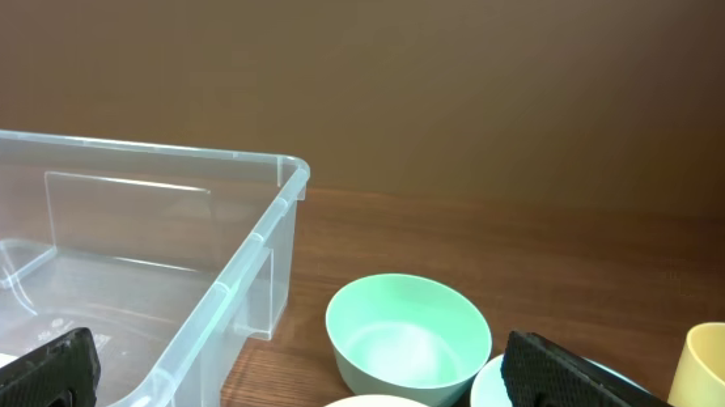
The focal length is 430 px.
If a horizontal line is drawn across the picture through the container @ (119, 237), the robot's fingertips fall below it.
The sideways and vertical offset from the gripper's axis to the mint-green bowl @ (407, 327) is 81 mm to the right and 183 mm down.
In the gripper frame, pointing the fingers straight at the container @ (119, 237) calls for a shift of 205 mm to the left and 156 mm down.
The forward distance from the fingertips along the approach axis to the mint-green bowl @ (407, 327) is 212 mm.
